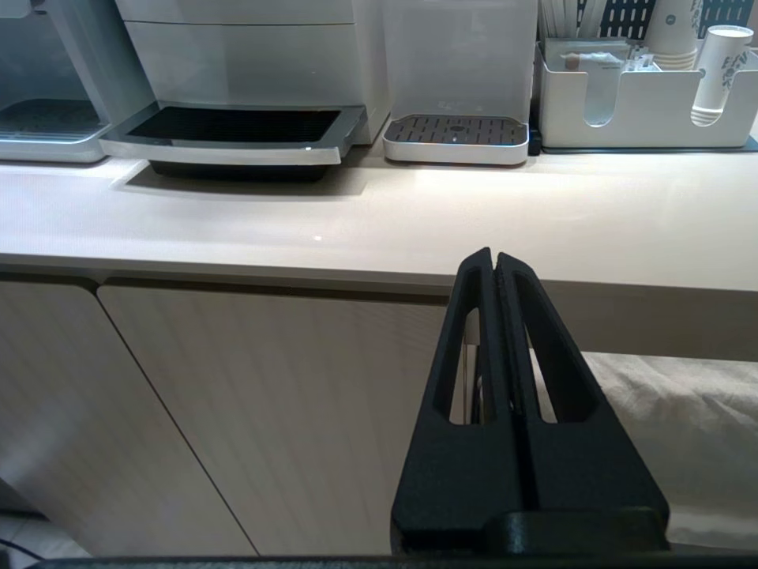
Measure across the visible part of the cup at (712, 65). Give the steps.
Actual size ~ 4.8 cm
Endpoints: (698, 62), (736, 71)
Apparent size = sqrt((736 - 698)**2 + (71 - 62)**2) = 39 px
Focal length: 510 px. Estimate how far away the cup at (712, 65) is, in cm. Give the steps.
Depth = focal length * actual size / apparent size = 510 * 4.8 / 39 = 62.8 cm
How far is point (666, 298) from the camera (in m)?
0.486
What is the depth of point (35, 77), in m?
0.772
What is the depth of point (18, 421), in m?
0.782
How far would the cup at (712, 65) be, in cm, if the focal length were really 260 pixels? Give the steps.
Depth = focal length * actual size / apparent size = 260 * 4.8 / 39 = 32.0 cm
